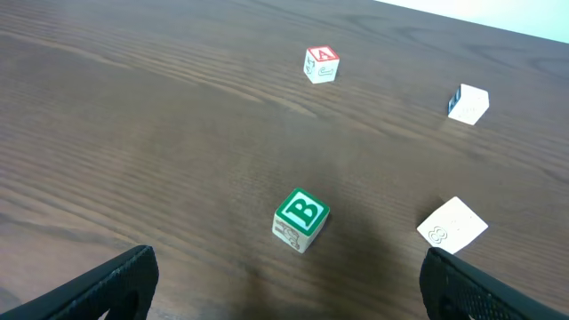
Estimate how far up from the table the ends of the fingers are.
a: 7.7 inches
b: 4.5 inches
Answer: b: 4.5 inches
